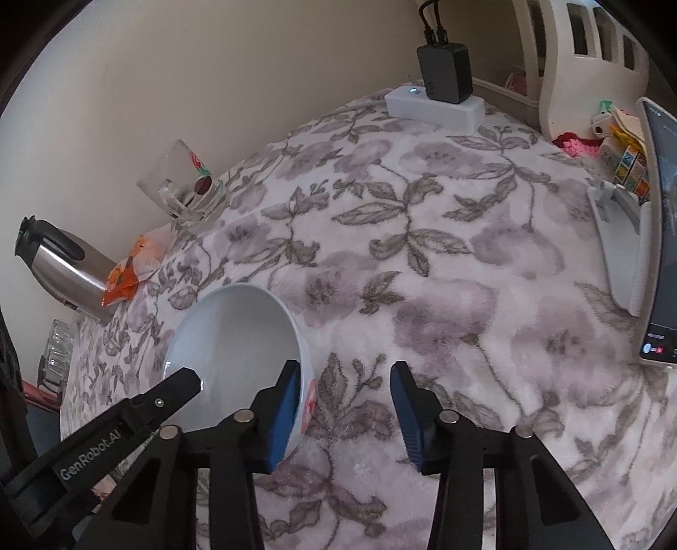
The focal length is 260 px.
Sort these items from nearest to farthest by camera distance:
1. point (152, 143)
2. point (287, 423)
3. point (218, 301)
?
1. point (287, 423)
2. point (218, 301)
3. point (152, 143)

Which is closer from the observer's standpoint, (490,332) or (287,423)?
(287,423)

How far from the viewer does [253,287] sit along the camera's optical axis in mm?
141

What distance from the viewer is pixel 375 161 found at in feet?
0.76

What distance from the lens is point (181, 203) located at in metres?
0.26

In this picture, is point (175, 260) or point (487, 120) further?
point (175, 260)

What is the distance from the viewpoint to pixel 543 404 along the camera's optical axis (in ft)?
0.33

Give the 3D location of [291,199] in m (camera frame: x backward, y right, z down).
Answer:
(-0.249, -0.053, -0.101)

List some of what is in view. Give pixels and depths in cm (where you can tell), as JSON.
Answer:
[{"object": "white stand", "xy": [622, 247]}, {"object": "black charger", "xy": [440, 97], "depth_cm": 19.8}]

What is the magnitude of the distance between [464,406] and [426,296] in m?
0.07

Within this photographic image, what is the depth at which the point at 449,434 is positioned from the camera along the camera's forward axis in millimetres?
67

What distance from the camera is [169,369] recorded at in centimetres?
14.5

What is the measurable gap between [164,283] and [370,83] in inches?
17.58

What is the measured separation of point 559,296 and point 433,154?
6.67 inches

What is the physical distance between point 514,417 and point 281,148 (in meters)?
0.40

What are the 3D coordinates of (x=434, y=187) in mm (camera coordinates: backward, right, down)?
(-190, 74, -90)

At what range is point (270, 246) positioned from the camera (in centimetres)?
22.9

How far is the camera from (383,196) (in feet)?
0.67
